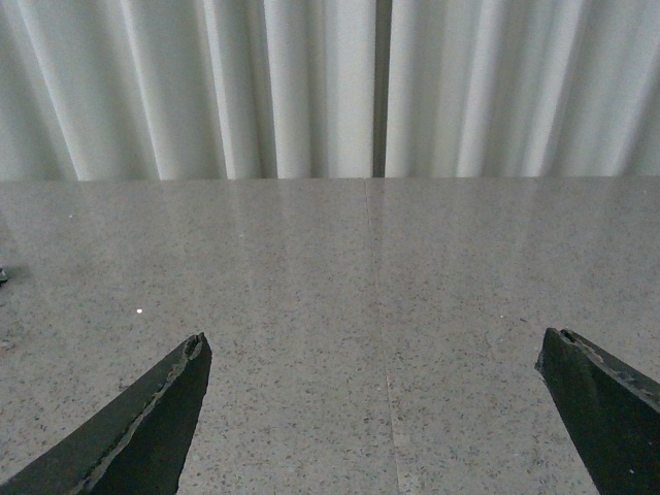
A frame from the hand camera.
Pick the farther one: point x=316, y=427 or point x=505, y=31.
Point x=505, y=31

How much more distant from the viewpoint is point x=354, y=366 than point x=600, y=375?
22.8 centimetres

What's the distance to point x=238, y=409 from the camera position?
27.6 centimetres

